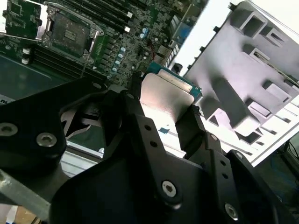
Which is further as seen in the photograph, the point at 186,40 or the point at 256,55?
the point at 256,55

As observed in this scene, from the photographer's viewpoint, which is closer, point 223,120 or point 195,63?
point 195,63

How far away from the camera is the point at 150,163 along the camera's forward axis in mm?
67

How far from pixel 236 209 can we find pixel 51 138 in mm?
71

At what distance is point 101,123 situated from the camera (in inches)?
4.18

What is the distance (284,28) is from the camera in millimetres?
310

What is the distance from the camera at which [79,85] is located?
9.8 centimetres

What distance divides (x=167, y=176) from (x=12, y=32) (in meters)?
0.39

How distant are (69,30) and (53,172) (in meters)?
0.31

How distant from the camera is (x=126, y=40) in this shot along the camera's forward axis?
31.9 cm

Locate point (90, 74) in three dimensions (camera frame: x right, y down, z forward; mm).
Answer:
(-111, -70, 353)

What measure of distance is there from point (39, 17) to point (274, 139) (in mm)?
559

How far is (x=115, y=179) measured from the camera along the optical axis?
64 mm

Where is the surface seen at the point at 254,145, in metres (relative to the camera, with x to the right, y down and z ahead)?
(0.264, 0.086, 0.460)

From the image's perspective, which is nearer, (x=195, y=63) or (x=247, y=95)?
(x=195, y=63)

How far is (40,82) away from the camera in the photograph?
1.090 feet

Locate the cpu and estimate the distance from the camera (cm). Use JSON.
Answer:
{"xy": [166, 95], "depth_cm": 14.3}

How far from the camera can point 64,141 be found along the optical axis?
0.213 feet
